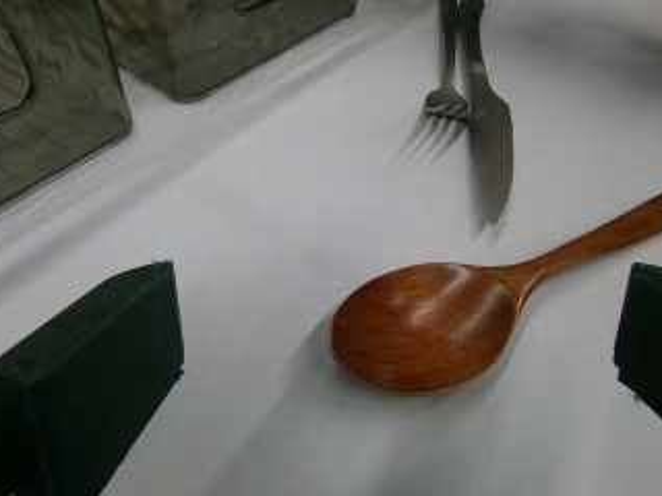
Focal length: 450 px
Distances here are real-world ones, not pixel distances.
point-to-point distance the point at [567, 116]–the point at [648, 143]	46 millimeters
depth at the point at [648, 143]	239 millimeters
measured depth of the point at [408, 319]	135 millimeters
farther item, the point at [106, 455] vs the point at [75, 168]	The point at [75, 168]
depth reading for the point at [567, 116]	248 millimeters
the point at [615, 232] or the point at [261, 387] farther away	The point at [615, 232]
